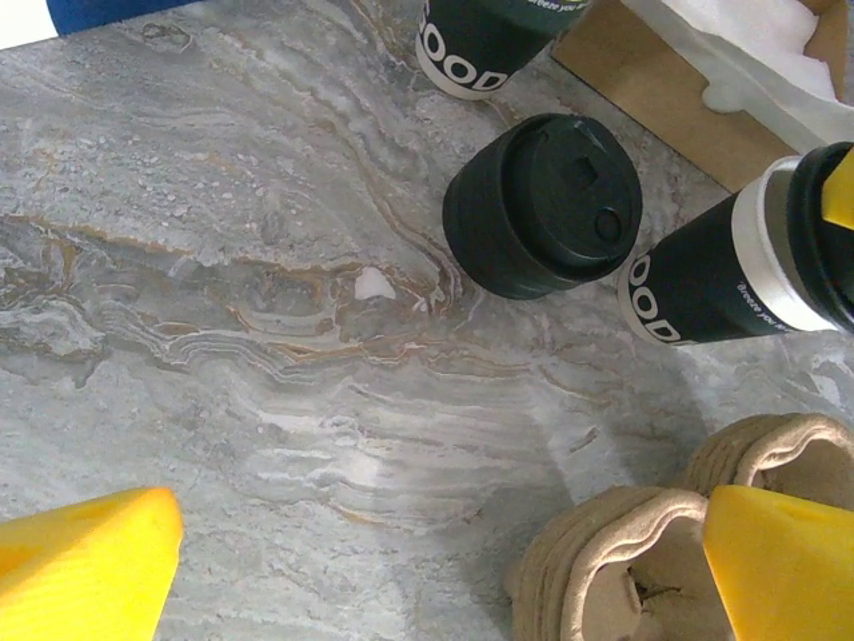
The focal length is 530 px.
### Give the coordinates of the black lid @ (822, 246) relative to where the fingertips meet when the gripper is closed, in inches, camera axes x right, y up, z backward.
6.4, 2.6, -4.9

